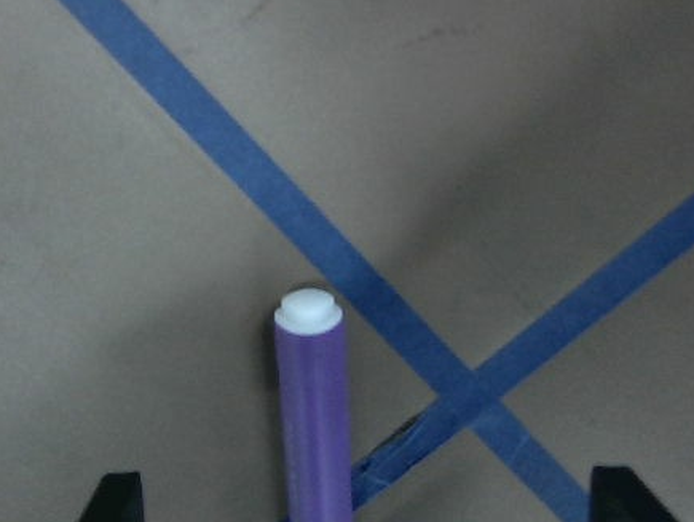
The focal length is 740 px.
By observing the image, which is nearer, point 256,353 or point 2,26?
point 2,26

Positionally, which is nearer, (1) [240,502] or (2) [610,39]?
(2) [610,39]

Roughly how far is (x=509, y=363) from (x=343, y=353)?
0.04 m

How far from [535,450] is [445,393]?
28 mm

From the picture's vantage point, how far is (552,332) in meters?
0.18

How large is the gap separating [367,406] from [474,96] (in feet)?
0.26

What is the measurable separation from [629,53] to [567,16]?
0.02 meters

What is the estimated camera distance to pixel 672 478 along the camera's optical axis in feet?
0.64

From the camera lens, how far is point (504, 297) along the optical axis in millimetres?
177

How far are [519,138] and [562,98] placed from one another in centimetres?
1.2

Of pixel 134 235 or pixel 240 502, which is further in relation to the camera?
pixel 240 502

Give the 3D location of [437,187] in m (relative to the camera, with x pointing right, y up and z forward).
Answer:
(0.020, 0.017, 0.167)

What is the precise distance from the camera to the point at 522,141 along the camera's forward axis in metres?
0.17

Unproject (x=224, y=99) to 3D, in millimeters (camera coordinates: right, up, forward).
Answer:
(-27, 35, 159)

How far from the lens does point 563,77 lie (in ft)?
0.53

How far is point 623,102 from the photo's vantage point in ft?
0.53

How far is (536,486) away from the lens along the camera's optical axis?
19.4 centimetres

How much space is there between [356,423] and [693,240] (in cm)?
9.0

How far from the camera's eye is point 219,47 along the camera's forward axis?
0.16 metres

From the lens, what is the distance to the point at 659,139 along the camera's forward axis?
165mm

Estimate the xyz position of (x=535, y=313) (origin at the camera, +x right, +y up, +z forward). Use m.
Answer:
(0.044, -0.012, 0.178)
